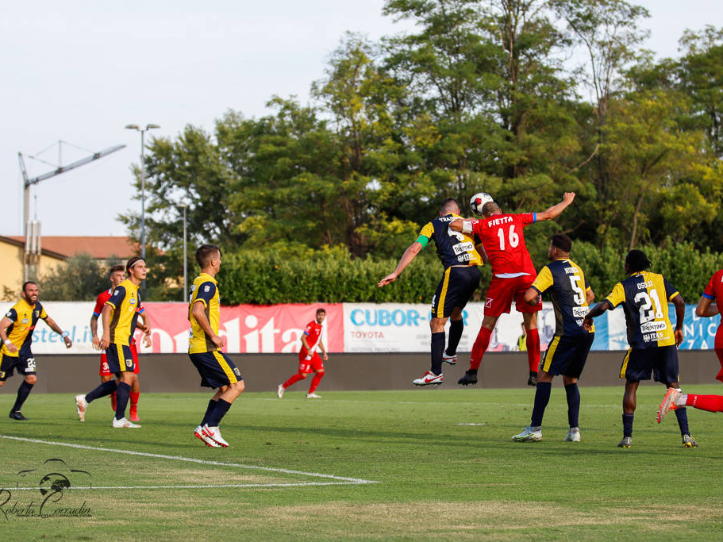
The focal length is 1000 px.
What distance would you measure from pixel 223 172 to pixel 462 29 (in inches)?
1148

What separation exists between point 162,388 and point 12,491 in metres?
22.8

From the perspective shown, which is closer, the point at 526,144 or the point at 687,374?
the point at 687,374

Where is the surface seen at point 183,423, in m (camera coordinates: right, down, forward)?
(-2.80, 2.40, 15.90)

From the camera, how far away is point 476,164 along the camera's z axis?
49.0 meters

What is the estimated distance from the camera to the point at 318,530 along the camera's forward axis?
5950 millimetres

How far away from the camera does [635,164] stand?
173ft

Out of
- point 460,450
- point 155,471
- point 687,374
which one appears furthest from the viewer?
point 687,374

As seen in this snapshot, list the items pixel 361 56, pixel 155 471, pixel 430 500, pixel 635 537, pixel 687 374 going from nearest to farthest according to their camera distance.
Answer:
pixel 635 537 < pixel 430 500 < pixel 155 471 < pixel 687 374 < pixel 361 56

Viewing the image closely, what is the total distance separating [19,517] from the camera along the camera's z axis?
21.3 feet

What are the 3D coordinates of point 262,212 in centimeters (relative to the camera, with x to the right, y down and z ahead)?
(-489, -289, 4961)

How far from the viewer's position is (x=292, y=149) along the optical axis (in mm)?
47650

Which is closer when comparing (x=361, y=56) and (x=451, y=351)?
(x=451, y=351)

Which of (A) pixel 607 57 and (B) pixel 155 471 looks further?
(A) pixel 607 57

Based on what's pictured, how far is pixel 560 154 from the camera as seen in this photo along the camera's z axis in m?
49.7

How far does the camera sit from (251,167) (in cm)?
5250

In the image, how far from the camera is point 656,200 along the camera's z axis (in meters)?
54.9

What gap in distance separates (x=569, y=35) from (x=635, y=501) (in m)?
48.0

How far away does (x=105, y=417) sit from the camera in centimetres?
1726

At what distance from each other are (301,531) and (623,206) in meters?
50.6

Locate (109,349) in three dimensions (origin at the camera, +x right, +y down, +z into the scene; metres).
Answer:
(-3.73, 1.16, 14.93)

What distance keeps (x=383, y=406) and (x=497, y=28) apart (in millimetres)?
33096

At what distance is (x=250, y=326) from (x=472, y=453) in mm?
25060
